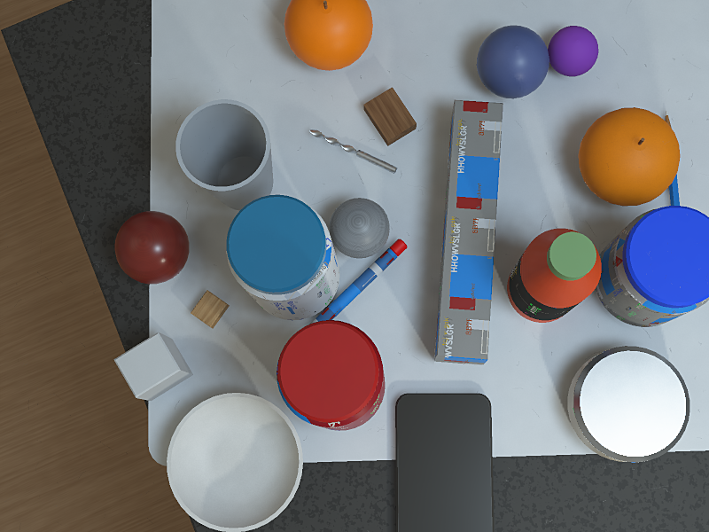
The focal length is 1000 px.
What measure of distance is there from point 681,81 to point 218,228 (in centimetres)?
39.3

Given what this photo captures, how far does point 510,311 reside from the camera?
780mm

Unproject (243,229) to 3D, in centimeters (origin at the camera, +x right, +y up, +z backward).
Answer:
(-7.4, 2.5, -66.5)

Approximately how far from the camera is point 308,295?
2.269 ft

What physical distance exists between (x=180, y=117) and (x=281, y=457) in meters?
0.29

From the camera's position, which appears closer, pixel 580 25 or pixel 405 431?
pixel 405 431

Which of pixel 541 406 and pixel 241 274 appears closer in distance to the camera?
pixel 241 274

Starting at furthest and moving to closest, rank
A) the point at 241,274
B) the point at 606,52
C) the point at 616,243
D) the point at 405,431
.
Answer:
the point at 606,52 → the point at 405,431 → the point at 616,243 → the point at 241,274

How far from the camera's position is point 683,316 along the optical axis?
2.540 ft

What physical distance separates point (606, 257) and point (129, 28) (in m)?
0.43

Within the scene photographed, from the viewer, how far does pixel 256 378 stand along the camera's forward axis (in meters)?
0.78

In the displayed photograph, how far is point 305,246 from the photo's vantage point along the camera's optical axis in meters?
0.66

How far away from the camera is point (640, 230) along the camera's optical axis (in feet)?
2.24

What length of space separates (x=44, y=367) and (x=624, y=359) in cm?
104.4

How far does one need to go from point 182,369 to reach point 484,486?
243 millimetres

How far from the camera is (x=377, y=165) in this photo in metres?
0.80

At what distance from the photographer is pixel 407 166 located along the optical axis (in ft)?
2.64

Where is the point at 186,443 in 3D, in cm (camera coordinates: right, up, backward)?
(-12.7, -13.5, -75.5)

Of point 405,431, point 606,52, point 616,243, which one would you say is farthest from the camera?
point 606,52

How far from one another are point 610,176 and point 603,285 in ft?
0.27

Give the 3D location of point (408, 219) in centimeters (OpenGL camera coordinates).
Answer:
(4.3, 3.7, -79.6)

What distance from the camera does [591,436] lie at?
727 millimetres

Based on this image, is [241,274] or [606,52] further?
[606,52]
